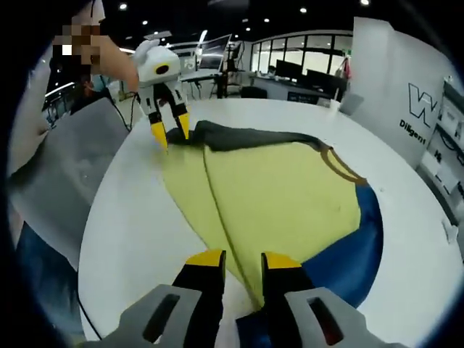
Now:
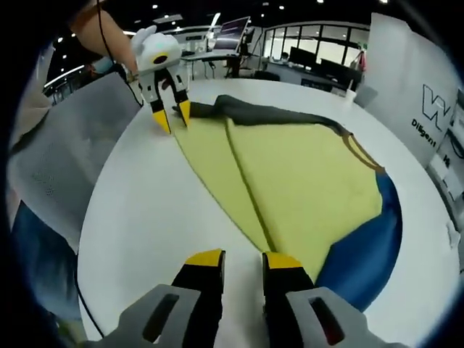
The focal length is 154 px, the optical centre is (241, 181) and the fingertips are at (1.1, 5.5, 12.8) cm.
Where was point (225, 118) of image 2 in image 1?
[203, 145]
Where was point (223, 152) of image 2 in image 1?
[200, 182]
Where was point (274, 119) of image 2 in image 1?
[251, 142]
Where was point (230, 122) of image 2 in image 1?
[207, 150]
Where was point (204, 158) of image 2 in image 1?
[182, 188]
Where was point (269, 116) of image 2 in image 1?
[246, 139]
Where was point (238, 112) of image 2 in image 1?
[215, 138]
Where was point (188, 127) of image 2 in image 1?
[169, 156]
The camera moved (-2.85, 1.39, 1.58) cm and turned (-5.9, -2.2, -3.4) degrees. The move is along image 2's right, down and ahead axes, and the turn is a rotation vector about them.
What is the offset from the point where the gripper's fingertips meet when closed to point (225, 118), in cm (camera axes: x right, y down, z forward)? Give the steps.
In image 1: (203, 145)
Lens distortion: small
With the camera's turn undone = (203, 145) rotated by (5.9, 2.2, 3.4) degrees = (211, 126)
Parallax in x = 211 - 225 = -14 px
Pixels from centre = 211 - 241 = -30 px
Depth = (focal length * move right - pixels from centre * move ahead) / parallax = (154 * (-2.85) - (-30) * 1.58) / (-14) = (-438.9 - (-47.4)) / (-14) = -391.5 / (-14) = 28.0 cm
Right of the camera ≈ -2.9 cm
Down from the camera ≈ -12.2 cm
From the fingertips = (right, down, depth) - fingertips = (-2.9, -12.2, 28.0) - (1.1, 5.5, 12.8) = (-4.0, -17.7, 15.2) cm
Between the fingers? no
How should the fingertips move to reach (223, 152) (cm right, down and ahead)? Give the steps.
In image 1: (200, 182)
Lens distortion: too large to triangulate
Depth by eye ≈ 22.2 cm
Right of the camera = (x - centre x) * depth / focal length = (223 - 241) * 22.2 / 154 = -2.6 cm
Down from the camera = (y - centre y) * depth / focal length = (152 - 181) * 22.2 / 154 = -4.2 cm
From the fingertips = (right, down, depth) - fingertips = (-2.6, -4.2, 22.2) - (1.1, 5.5, 12.8) = (-3.7, -9.7, 9.4) cm
Between the fingers? no
